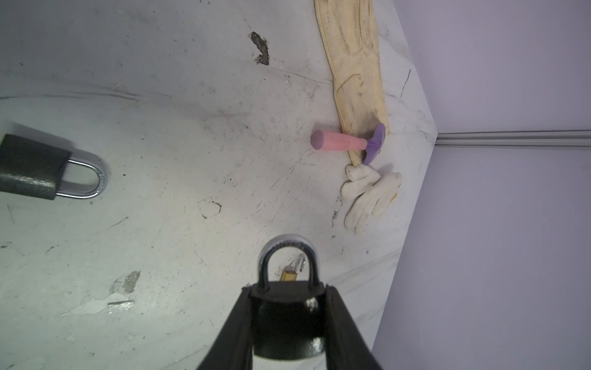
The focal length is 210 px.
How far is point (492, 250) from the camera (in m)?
0.509
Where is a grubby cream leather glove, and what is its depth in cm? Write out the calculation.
Pixel: (378, 193)
Edges: (361, 232), (375, 170)
Apparent size = sqrt((375 - 361)^2 + (232 - 170)^2) = 64 px
True size ≈ 11.7 cm
Depth = focal length * true size / apparent size = 210 * 11.7 / 64 = 38.4 cm
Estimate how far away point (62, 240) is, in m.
0.149
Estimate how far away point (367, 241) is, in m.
0.442
